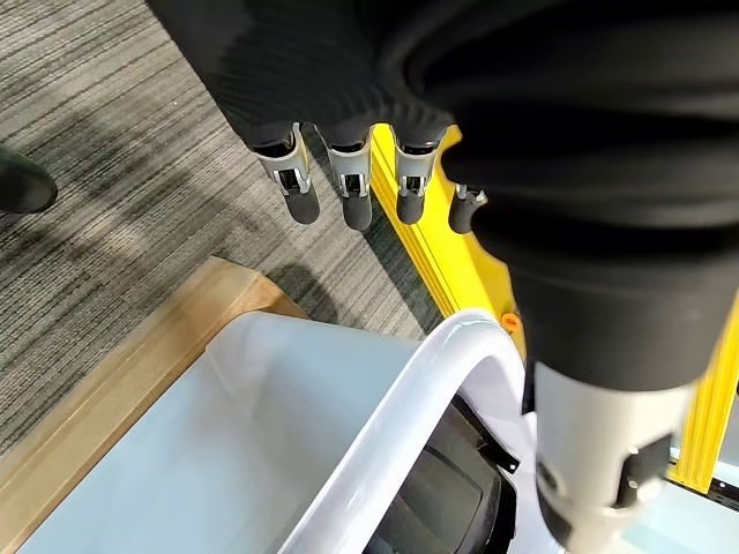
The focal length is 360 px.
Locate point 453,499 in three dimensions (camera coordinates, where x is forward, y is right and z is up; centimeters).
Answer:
(34.7, 7.2, -19.3)

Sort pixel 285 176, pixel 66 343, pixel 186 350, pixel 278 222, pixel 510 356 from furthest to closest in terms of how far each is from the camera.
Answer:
pixel 278 222 → pixel 66 343 → pixel 186 350 → pixel 510 356 → pixel 285 176

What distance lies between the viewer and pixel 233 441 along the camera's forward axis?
10.23 inches

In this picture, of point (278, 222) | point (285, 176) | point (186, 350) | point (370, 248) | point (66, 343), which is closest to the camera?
point (285, 176)

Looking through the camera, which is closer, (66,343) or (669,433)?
(669,433)

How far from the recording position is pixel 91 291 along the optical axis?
478 mm

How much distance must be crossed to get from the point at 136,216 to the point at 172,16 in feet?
1.775

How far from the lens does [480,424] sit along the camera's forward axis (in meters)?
0.312

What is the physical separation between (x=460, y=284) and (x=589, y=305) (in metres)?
0.726

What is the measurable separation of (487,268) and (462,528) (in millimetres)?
566

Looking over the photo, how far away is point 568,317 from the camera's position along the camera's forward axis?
2.28 inches

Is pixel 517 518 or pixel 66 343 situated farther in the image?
pixel 66 343

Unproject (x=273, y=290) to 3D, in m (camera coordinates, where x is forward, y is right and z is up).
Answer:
(0.446, -0.129, 0.010)

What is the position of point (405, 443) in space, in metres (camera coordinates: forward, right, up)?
(0.165, 0.013, -0.067)

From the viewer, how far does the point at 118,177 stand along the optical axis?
1.603 feet

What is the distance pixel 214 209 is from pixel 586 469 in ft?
2.013

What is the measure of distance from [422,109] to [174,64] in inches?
24.19

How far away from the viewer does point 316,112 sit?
0.268 feet

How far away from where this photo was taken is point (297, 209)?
0.170 meters

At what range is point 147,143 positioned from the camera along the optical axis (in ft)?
1.665

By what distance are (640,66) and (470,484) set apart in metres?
0.387

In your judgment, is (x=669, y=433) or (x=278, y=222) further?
(x=278, y=222)

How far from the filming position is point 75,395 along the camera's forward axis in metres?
0.451
